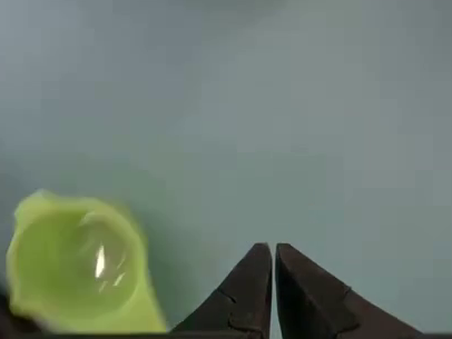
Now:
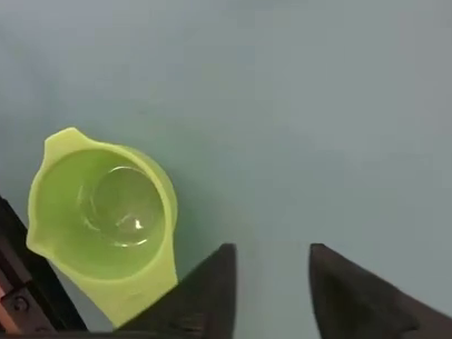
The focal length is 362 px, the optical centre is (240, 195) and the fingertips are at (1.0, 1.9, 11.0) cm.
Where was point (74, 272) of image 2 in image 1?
[63, 319]
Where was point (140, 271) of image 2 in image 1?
[124, 306]
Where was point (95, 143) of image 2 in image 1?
[61, 204]
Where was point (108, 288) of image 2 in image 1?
[97, 326]
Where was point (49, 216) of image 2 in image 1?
[30, 275]
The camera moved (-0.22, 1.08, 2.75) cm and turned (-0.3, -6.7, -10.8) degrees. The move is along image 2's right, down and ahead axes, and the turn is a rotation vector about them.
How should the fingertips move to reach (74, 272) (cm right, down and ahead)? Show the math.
In image 1: (63, 319)
Lens distortion: small
Corrected for the turn = (63, 319) rotated by (0.3, 6.7, 10.8) degrees = (94, 281)
Shift in x = 94 − 74 = 20 px
Pixels from centre = 94 − 240 = -146 px
Depth = (focal length × move right − pixels from centre × move ahead) / shift = (362 × (-0.22) − (-146) × 2.75) / 20 = (-79.64 − (-401.5)) / 20 = 321.86 / 20 = 16.1 cm
Right of the camera = (x − centre x) × depth / focal length = (74 − 240) × 16.1 / 362 = -7.4 cm
Down from the camera = (y − centre y) × depth / focal length = (272 − 195) × 16.1 / 362 = 3.4 cm
Offset = (right, down, depth) − fingertips = (-7.4, 3.4, 16.1) − (1.0, 1.9, 11.0) = (-8.4, 1.5, 5.1) cm
Between the fingers? no
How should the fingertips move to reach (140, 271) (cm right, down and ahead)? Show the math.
In image 1: (124, 306)
Lens distortion: small, but the parallax is too slight for a reliable depth
Estimated depth ≈ 16.0 cm
Right of the camera = (x − centre x) × depth / focal length = (140 − 240) × 16.0 / 362 = -4.4 cm
Down from the camera = (y − centre y) × depth / focal length = (271 − 195) × 16.0 / 362 = 3.4 cm
Offset = (right, down, depth) − fingertips = (-4.4, 3.4, 16.0) − (1.0, 1.9, 11.0) = (-5.4, 1.5, 5.0) cm
Between the fingers? no
